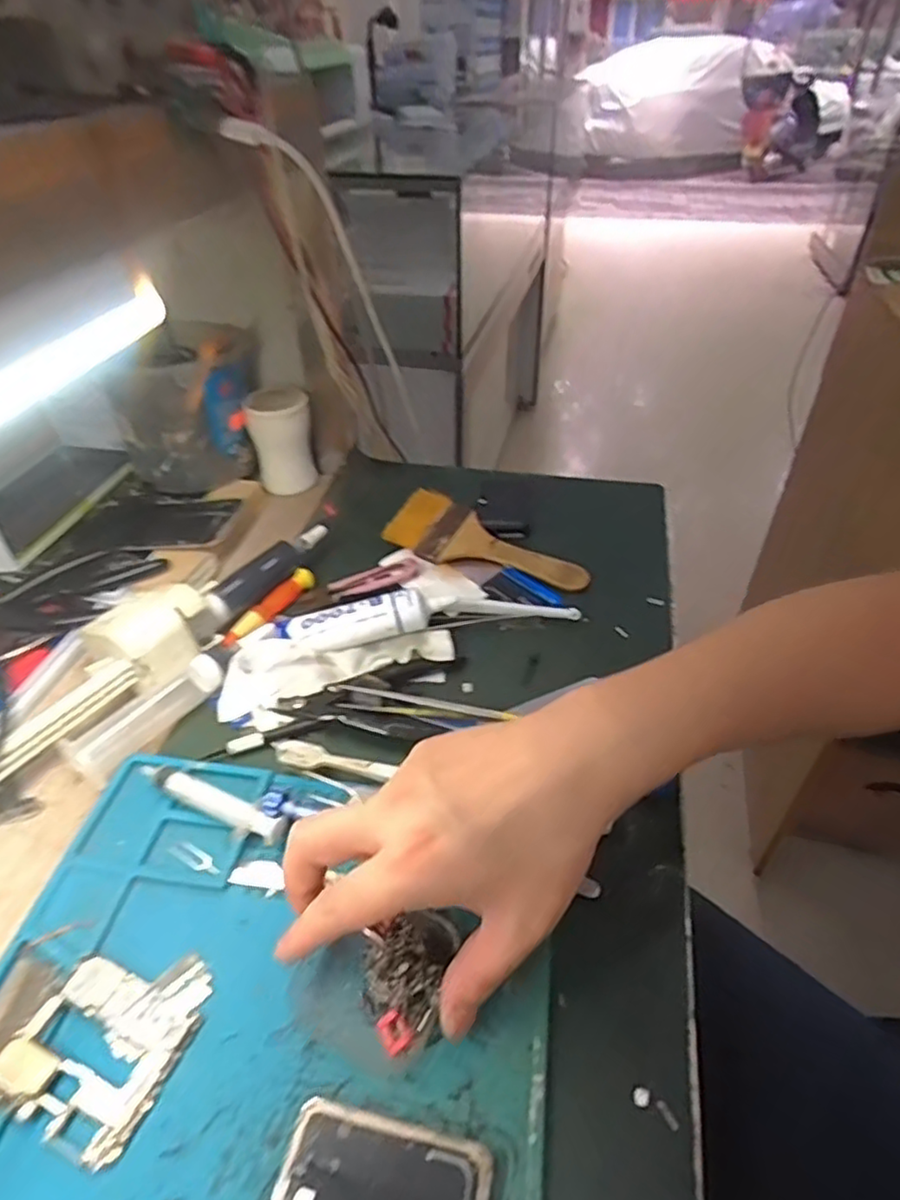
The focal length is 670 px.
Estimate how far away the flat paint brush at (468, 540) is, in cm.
52.6
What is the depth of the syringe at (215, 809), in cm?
36.1
